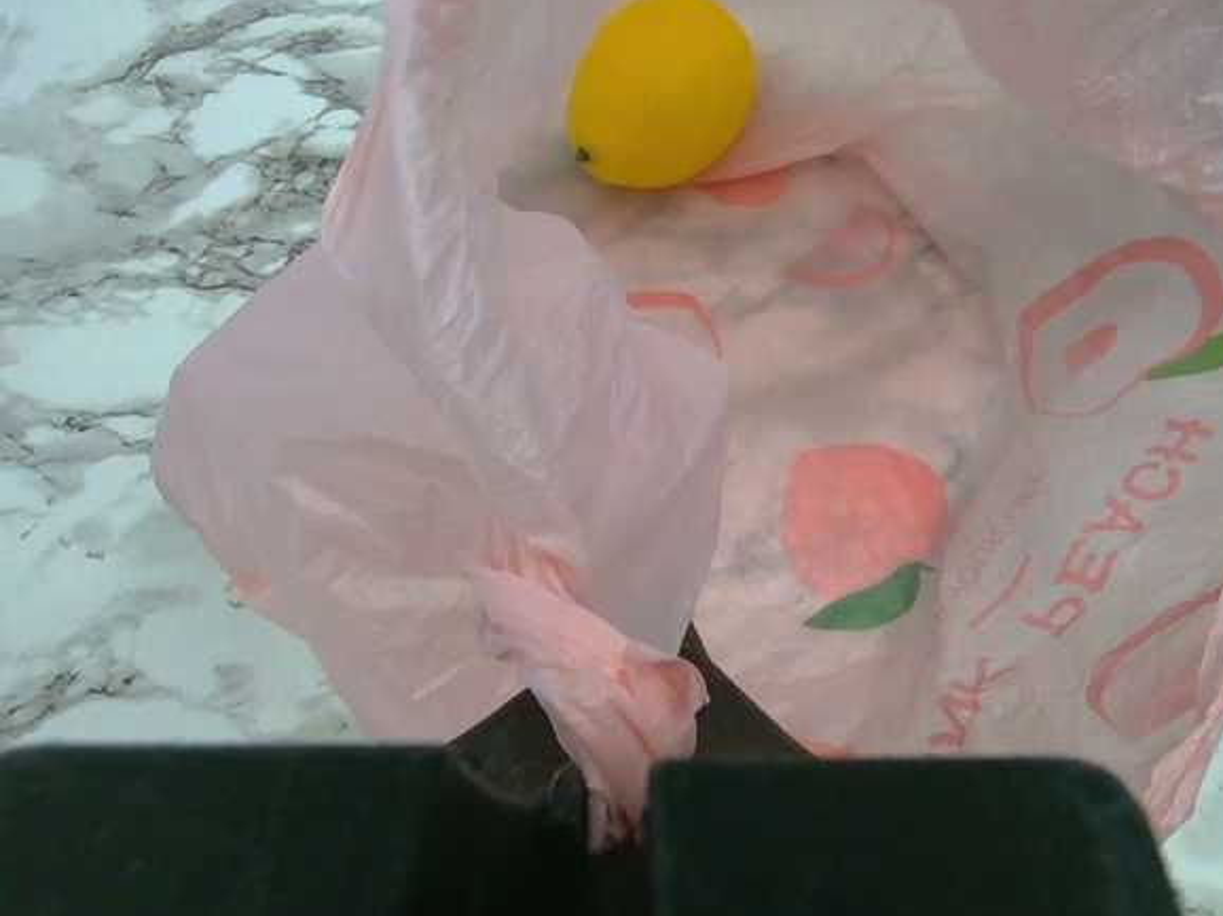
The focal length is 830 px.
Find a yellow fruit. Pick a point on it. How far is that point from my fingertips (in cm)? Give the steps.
Where the fingertips would meet: pixel (647, 614), depth ≈ 14.9 cm
Yellow fruit: pixel (665, 77), depth ≈ 30.7 cm
Ahead = object depth - fingertip depth = 30.7 - 14.9 = 15.8 cm
Right of the fingertips ≈ 0.0 cm
Down from the fingertips ≈ -18.0 cm
Distance = sqrt(ahead^2 + right^2 + down^2) = sqrt(15.8^2 + 0.0^2 + (-18.0)^2) = 24.0 cm
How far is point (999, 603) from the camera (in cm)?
26.0
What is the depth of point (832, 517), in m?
0.318
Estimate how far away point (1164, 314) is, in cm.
26.9
